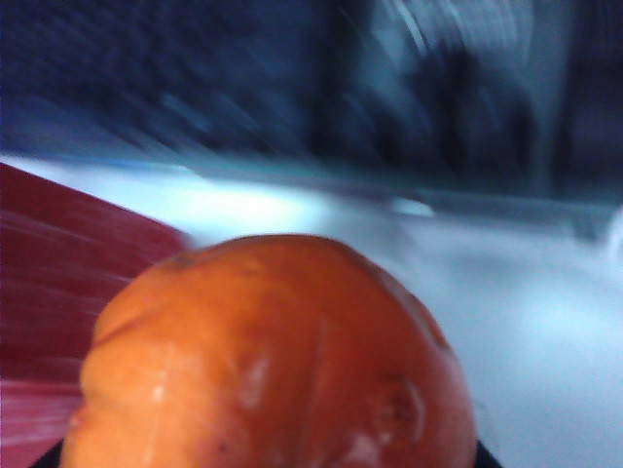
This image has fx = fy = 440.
farthest of pixel (x=309, y=219) and pixel (x=445, y=225) = Pixel (x=309, y=219).
farthest of pixel (x=209, y=28) and pixel (x=509, y=301) = Pixel (x=209, y=28).
farthest of pixel (x=580, y=273) and pixel (x=240, y=175) = Pixel (x=240, y=175).
range pixel (x=105, y=171) to pixel (x=580, y=273) = 228 mm.
